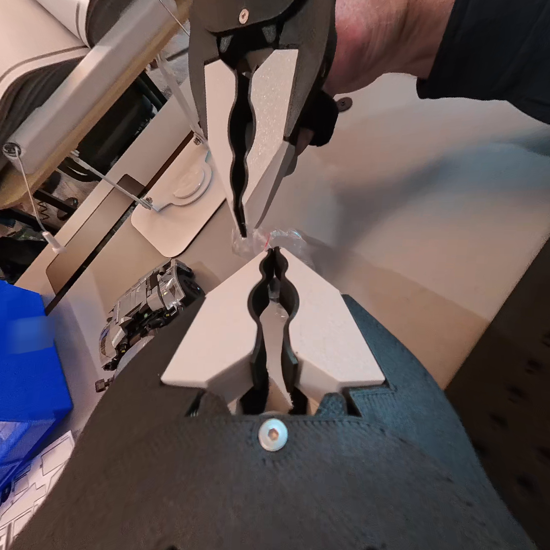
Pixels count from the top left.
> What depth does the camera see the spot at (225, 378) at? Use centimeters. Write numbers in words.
seven centimetres
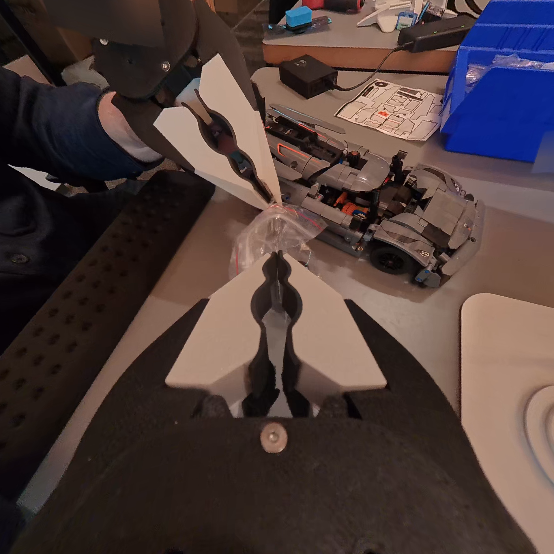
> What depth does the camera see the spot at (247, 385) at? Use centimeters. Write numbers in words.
seven centimetres
